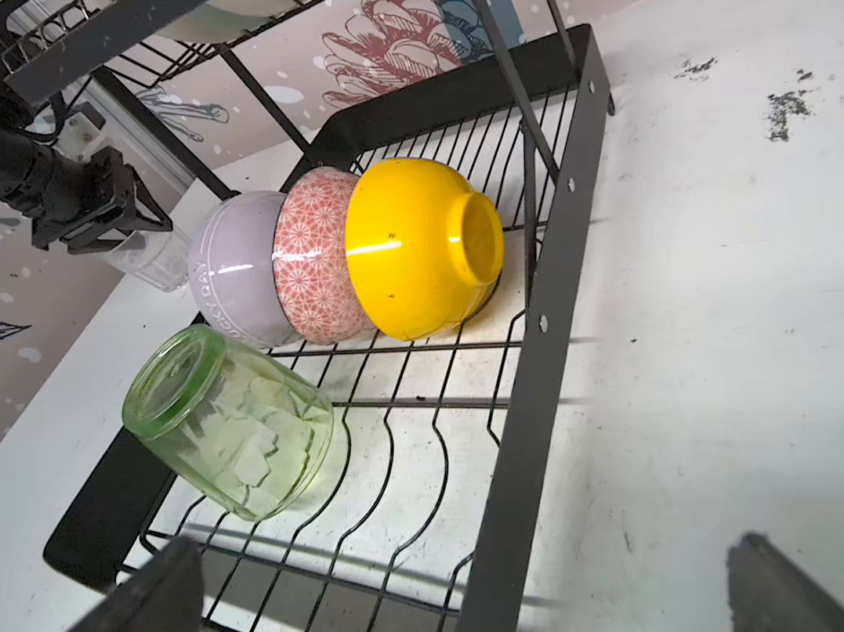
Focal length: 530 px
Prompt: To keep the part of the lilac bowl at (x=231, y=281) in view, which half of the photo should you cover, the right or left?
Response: right

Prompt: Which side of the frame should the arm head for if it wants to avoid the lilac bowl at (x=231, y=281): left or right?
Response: right

